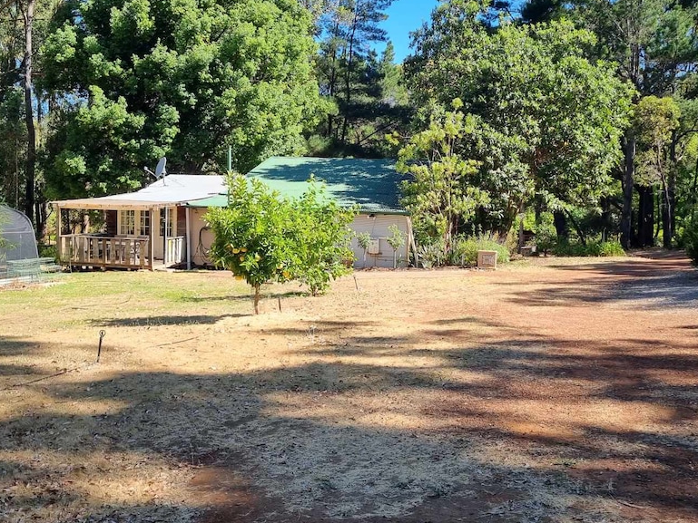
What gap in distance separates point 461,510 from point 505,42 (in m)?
26.8

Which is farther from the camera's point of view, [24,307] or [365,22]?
[365,22]

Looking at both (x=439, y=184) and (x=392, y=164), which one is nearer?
(x=439, y=184)

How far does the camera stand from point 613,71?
2966 cm

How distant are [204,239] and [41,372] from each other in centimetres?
1682

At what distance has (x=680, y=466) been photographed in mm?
5170

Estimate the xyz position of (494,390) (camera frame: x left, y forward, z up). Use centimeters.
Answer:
(-160, 747, -141)

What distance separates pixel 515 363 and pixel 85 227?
98.4 feet

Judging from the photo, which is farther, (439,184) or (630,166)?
(630,166)

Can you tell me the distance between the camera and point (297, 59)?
3283 centimetres

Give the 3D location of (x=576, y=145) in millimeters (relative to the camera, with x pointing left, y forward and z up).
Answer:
(-9402, 27345, 4824)

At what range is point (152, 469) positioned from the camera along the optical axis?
5.34m

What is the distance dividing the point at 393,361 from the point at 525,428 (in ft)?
9.87

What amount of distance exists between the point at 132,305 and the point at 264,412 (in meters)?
8.82

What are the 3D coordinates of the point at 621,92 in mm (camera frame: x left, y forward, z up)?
(-12947, 31390, 8102)

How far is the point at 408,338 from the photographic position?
10553mm

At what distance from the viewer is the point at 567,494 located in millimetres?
4662

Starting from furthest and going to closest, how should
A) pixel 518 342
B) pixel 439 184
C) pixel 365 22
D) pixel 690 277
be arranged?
1. pixel 365 22
2. pixel 439 184
3. pixel 690 277
4. pixel 518 342

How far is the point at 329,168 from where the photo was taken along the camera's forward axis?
29203 mm

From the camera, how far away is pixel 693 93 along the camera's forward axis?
38.0 metres

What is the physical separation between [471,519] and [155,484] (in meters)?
2.34

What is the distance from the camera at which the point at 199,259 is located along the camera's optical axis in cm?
2498

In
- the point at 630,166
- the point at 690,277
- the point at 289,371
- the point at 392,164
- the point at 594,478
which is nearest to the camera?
the point at 594,478
